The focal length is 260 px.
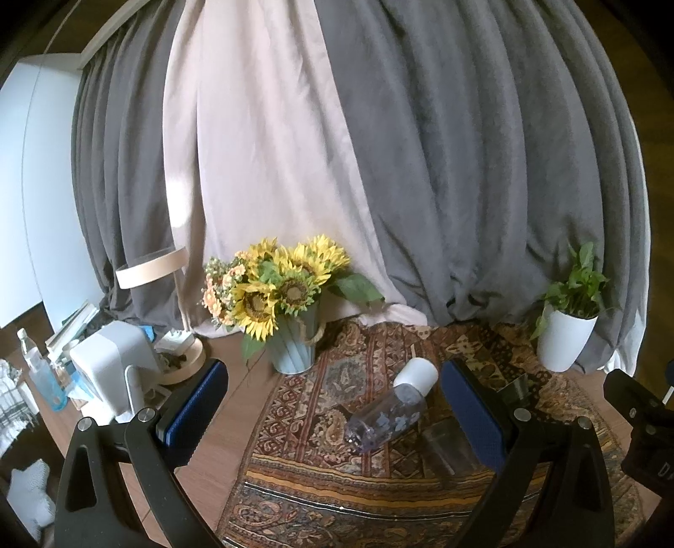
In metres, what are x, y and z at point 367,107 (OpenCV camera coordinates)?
(0.052, -0.273, 0.329)

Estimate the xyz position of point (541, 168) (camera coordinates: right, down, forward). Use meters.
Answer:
(0.374, -0.210, 0.317)

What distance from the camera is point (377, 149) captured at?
1.171 feet

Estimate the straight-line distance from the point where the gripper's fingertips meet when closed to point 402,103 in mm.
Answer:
376

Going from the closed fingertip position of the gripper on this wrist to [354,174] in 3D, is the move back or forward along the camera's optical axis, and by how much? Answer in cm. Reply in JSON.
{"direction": "forward", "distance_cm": 24.5}

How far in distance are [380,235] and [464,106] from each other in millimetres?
261

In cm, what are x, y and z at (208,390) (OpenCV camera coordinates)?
(-4.7, 3.9, 8.4)

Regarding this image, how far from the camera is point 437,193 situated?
38.0 centimetres

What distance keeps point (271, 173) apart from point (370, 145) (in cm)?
15.8

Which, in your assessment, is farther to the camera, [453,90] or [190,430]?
[453,90]

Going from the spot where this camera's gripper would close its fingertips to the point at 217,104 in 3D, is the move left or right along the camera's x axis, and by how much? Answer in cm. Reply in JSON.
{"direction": "left", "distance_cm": 18.1}

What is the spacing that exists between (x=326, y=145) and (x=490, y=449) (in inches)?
15.48

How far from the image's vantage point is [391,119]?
0.331m

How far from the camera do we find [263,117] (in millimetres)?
319

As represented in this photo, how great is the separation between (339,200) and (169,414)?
1.176 ft

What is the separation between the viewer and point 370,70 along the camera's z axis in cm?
29.8

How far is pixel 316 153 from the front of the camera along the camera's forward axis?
345mm

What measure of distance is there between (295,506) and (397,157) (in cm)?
51.5

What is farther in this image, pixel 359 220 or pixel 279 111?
pixel 359 220

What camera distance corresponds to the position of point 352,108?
331mm

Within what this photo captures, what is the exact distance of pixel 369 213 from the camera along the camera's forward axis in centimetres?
40.4

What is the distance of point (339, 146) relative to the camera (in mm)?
358

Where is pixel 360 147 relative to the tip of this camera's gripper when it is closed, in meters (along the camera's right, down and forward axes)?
(0.042, -0.247, 0.227)

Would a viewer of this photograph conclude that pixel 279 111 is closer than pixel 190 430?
No

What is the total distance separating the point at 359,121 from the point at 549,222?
1.263 feet
